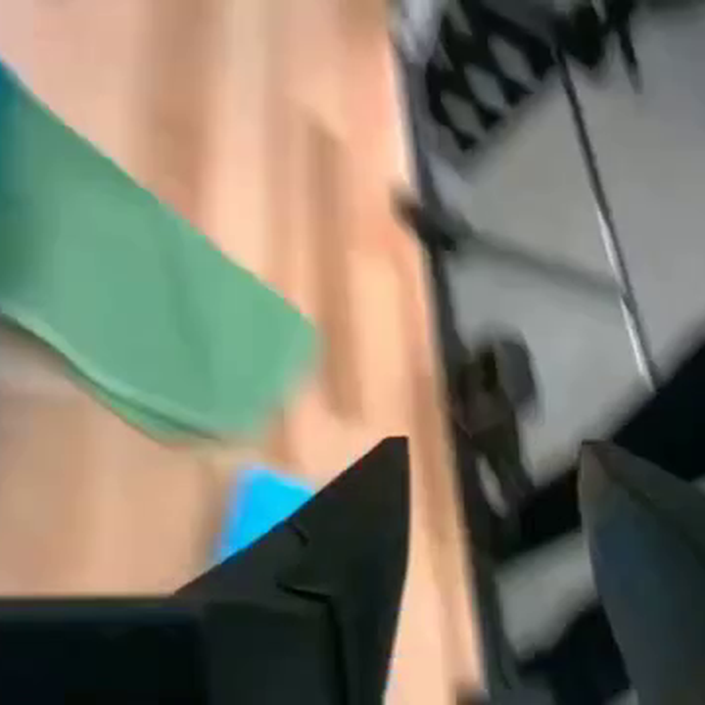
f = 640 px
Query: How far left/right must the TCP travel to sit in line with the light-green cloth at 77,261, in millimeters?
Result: 178 mm to the left
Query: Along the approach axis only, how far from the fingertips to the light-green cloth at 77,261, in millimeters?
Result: Around 187 mm
